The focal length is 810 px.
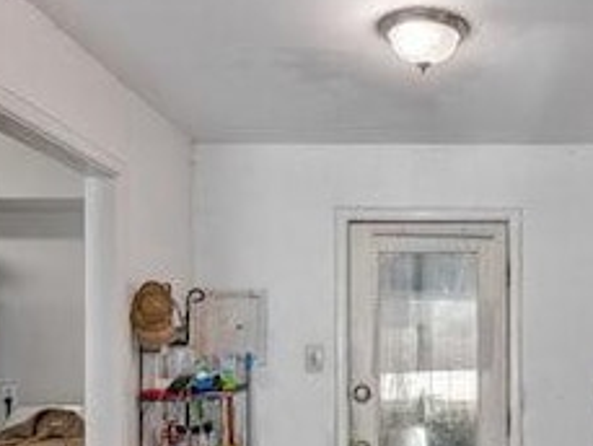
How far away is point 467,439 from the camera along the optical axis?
12.7 feet

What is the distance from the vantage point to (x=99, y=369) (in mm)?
3156

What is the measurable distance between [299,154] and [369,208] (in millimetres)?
437

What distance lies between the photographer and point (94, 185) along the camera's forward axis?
3.24 meters

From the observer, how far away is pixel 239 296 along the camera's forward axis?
403 cm

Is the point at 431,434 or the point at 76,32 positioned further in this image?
the point at 431,434

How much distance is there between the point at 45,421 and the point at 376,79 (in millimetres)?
2170

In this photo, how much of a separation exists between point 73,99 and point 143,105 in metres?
0.67

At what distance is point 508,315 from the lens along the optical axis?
3.88 meters

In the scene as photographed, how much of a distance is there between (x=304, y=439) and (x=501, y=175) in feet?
5.33

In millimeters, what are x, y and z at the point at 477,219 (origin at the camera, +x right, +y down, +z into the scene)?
(896, -16, 3932)

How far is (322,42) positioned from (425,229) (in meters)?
1.51

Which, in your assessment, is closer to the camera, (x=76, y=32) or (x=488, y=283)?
(x=76, y=32)

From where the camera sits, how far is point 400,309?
4007 mm

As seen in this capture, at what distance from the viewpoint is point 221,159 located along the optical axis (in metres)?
4.16

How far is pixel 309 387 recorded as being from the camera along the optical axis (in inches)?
155

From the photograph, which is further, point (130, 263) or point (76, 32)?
point (130, 263)

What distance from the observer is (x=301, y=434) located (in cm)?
392

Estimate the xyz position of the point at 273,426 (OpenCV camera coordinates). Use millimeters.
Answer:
(-112, 1010, 3952)

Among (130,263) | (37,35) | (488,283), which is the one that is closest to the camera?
(37,35)

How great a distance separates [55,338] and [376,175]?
6.95 ft

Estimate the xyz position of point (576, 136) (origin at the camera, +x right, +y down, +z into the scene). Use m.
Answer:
(1.33, -0.41, 3.77)

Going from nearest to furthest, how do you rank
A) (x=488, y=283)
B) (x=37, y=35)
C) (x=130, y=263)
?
1. (x=37, y=35)
2. (x=130, y=263)
3. (x=488, y=283)
